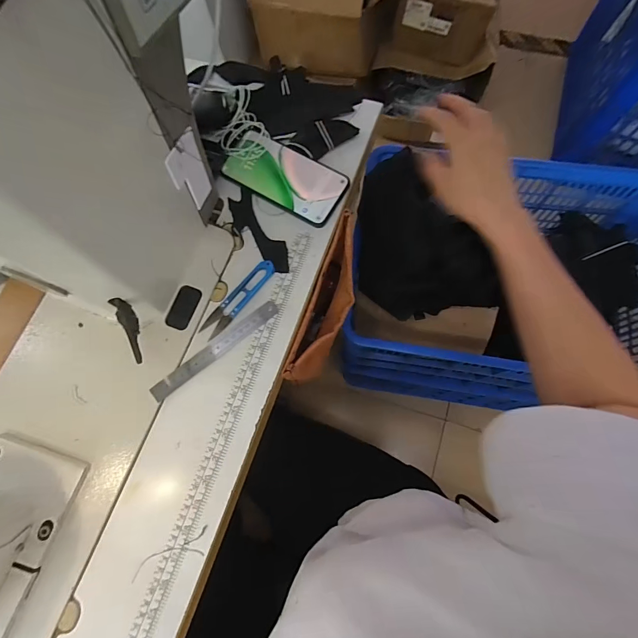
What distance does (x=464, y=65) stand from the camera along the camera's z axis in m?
1.216

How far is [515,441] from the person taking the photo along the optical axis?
26.7 cm

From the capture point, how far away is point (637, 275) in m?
0.736

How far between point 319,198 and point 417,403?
856mm

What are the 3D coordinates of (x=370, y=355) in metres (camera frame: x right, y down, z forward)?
(0.102, 0.071, 0.702)

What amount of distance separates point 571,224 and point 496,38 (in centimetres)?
89.2

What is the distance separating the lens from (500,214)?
0.354 meters

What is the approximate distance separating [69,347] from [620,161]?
5.167ft

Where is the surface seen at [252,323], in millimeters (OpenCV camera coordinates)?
(-78, 5, 423)

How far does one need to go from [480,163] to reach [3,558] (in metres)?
0.592

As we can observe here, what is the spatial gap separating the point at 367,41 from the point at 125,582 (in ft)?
4.655

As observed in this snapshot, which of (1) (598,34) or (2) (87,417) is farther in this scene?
(1) (598,34)

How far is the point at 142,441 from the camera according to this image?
39.1cm

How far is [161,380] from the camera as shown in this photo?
40.4cm

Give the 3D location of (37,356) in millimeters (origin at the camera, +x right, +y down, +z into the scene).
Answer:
(-317, 42, 401)

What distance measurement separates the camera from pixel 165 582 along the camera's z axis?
13.83 inches

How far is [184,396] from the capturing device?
0.403 meters

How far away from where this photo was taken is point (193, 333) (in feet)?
1.385

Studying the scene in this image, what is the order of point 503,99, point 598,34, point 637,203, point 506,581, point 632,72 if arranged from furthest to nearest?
point 503,99 → point 598,34 → point 632,72 → point 637,203 → point 506,581

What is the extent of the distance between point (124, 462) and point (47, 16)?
0.375m

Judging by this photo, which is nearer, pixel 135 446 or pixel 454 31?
pixel 135 446

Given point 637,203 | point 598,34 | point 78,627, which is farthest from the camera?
point 598,34

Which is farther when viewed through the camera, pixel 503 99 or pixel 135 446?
pixel 503 99
